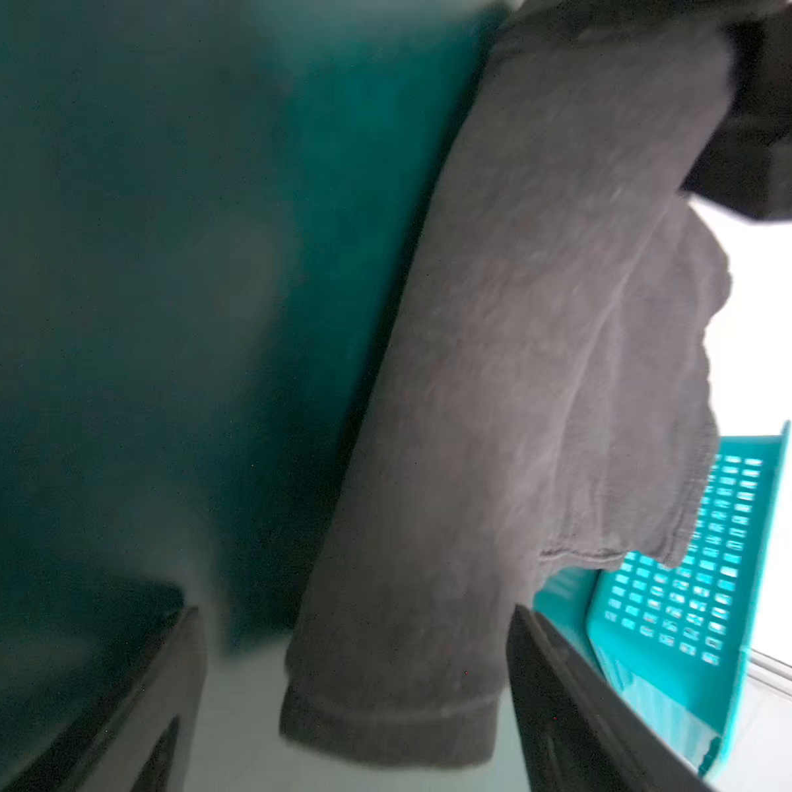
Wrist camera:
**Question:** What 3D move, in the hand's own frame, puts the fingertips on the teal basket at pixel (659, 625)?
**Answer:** 24.7 cm right, 21.6 cm down, 17.1 cm forward

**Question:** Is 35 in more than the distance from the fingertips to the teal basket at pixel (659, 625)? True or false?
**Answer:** true

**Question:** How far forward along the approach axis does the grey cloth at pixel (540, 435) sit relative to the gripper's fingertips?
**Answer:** 3.2 cm

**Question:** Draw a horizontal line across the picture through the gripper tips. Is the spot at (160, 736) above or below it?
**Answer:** below

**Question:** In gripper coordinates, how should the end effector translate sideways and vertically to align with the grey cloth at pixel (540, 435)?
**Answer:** 5.0 cm right, 2.9 cm up

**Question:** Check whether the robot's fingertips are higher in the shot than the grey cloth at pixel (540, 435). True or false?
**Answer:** false

